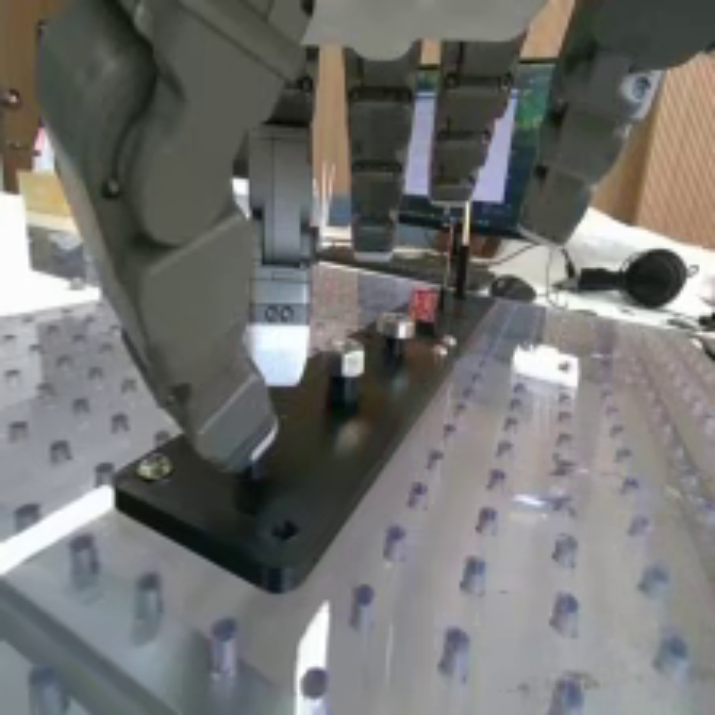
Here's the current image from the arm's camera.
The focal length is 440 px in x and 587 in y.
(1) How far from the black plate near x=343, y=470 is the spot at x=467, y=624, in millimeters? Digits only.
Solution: 57
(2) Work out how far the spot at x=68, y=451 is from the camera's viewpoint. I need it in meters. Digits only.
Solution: 0.158
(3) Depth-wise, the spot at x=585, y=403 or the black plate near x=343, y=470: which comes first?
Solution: black plate near x=343, y=470
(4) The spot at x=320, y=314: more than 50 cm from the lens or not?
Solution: no
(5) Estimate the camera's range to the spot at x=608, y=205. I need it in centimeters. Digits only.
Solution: 242.8
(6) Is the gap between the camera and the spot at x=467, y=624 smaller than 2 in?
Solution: no
